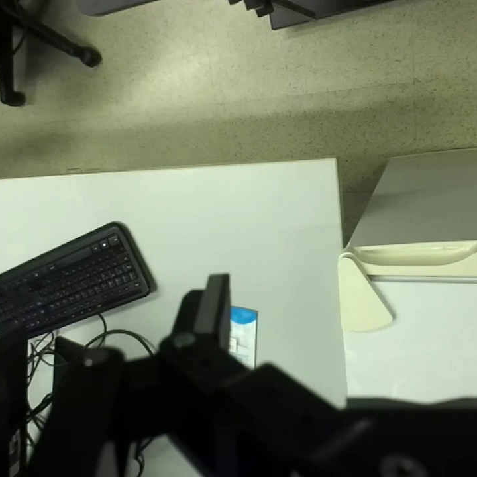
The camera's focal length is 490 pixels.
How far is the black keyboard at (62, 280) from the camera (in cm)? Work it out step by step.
True size ≈ 16.8 cm
Endpoints: (49, 251), (81, 320)
Apparent size = √((81 − 49)² + (320 − 251)²) = 76 px
Distance from the camera = focal length × true size ÷ apparent size = 490 × 16.8 ÷ 76 = 108.3 cm
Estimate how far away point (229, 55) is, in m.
1.552
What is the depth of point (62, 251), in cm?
103.7
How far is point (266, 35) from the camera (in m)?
1.492
